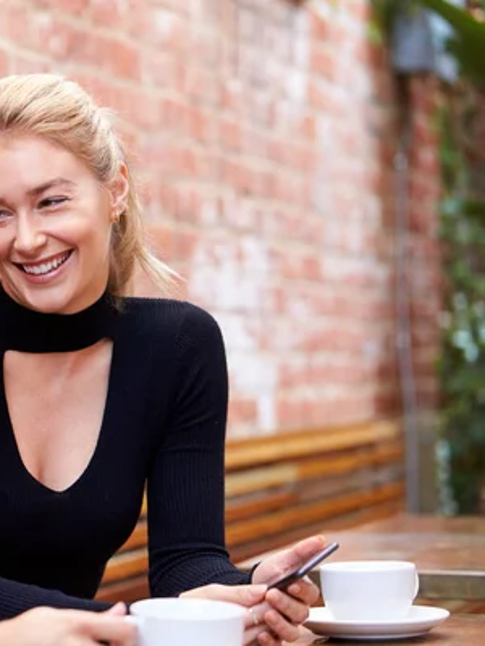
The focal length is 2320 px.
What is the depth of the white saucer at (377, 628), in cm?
201.1
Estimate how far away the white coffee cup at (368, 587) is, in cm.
200.9
